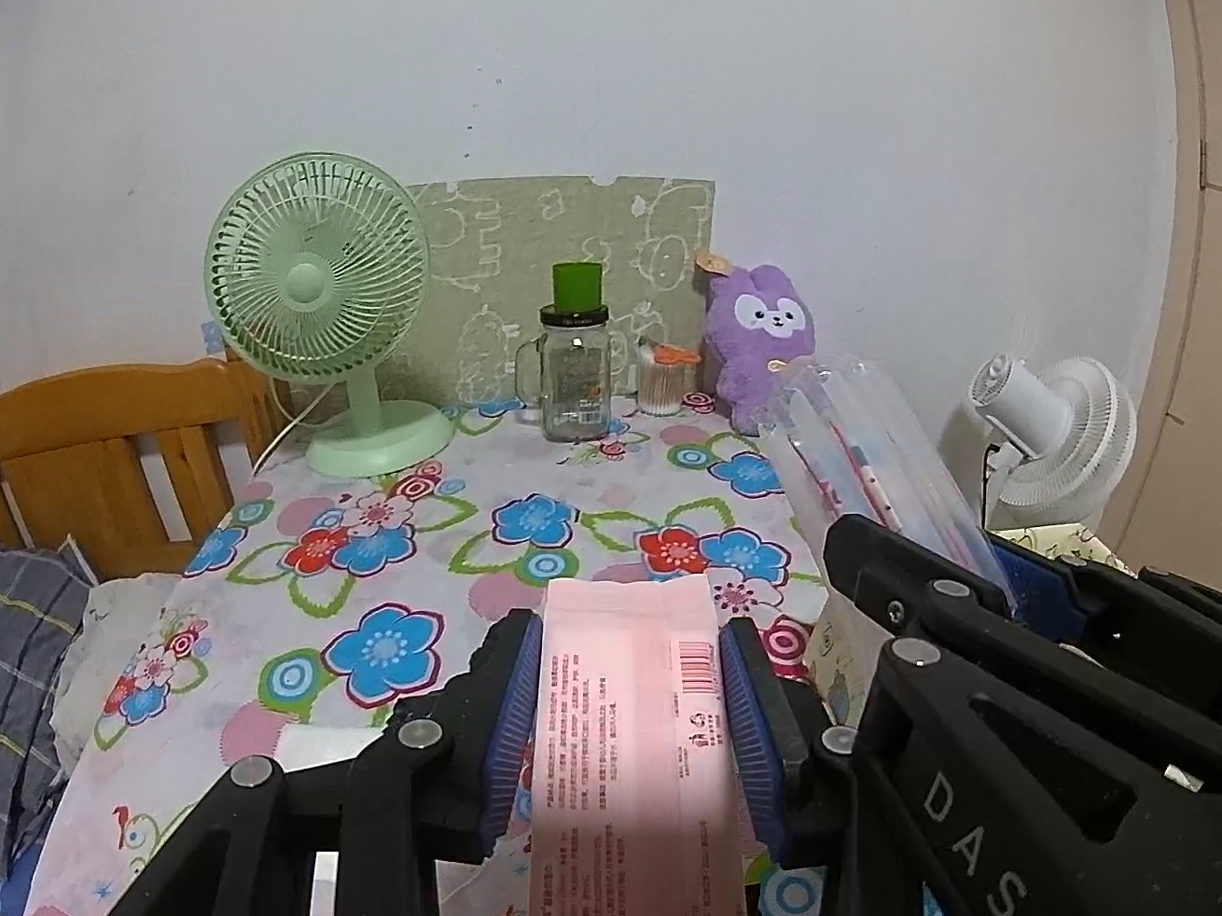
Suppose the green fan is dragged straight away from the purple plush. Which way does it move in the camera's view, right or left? left
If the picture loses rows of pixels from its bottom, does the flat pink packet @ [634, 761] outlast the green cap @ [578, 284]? no
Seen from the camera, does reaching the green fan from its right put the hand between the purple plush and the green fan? yes
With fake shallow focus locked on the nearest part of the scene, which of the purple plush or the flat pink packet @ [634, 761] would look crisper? the flat pink packet
